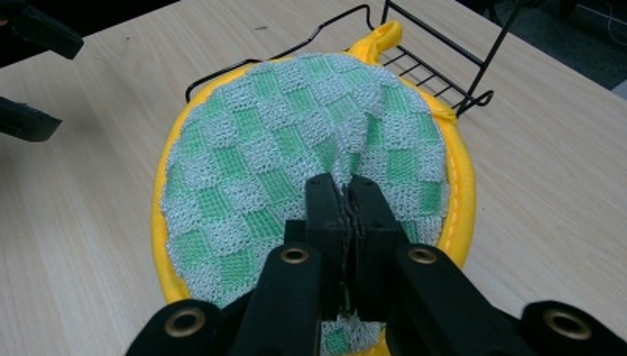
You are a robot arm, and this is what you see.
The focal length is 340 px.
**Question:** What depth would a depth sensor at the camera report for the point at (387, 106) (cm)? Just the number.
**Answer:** 14.6

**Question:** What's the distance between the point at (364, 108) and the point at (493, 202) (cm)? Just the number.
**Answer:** 18.6

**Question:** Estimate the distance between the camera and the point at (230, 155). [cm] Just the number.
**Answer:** 14.0

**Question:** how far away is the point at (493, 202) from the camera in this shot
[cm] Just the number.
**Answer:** 26.8

